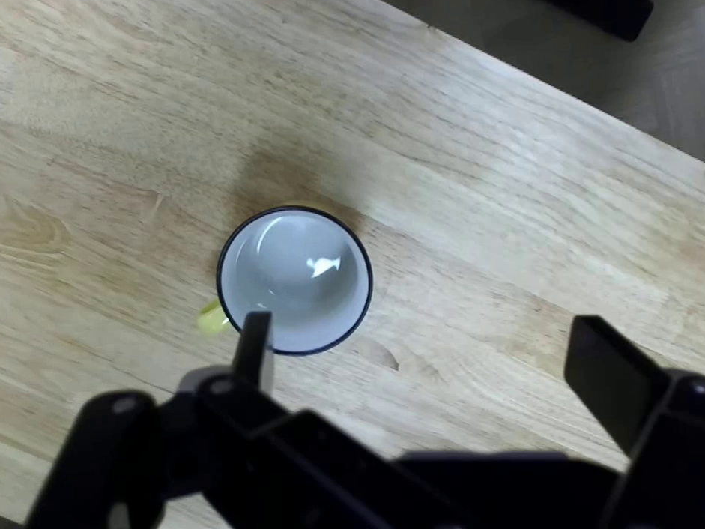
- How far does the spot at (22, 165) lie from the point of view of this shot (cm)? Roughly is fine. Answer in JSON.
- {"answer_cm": 40}
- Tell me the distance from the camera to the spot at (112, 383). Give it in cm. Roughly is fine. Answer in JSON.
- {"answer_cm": 44}
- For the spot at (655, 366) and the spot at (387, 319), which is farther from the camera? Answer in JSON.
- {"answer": "spot at (387, 319)"}
